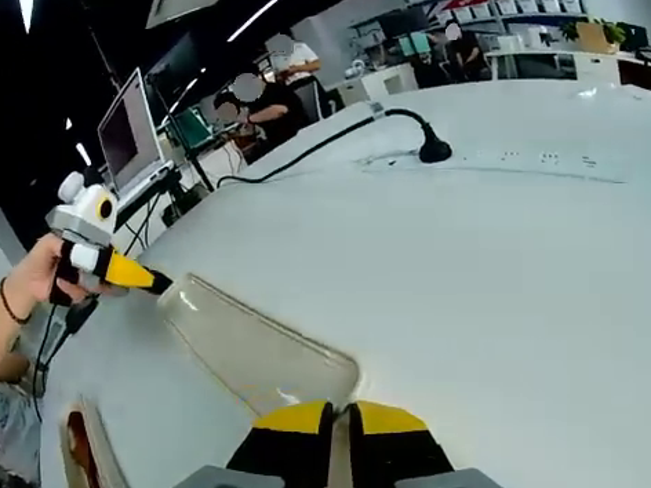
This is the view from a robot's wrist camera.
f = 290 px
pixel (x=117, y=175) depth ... 65.3 centimeters.
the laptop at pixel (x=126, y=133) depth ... 54.6 centimeters.
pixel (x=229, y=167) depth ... 189.7 centimeters.
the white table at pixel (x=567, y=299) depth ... 10.5 centimeters.
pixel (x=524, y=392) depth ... 8.5 centimeters.
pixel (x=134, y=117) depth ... 50.6 centimeters.
